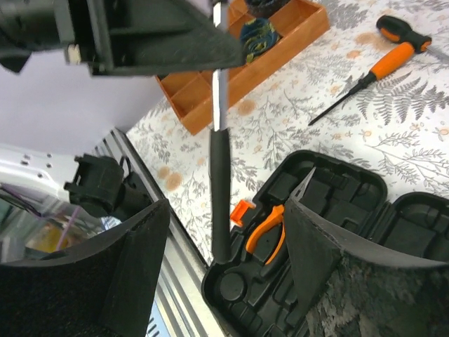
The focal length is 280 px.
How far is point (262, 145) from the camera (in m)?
0.473
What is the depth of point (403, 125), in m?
0.375
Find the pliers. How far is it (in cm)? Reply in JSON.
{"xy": [275, 219], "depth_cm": 37.0}
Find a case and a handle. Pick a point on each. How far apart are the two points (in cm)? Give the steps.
Case: at (253, 305), depth ≈ 33.3 cm
Handle: at (220, 147), depth ≈ 18.7 cm
Gap in the image plane ≈ 18.2 cm
Depth gap = 33.3 − 18.7 = 14.6 cm
Straight-line distance = √(gap in the image plane² + depth gap²) = √(18.2² + 14.6²) = 23.3 cm
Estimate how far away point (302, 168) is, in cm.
40.2
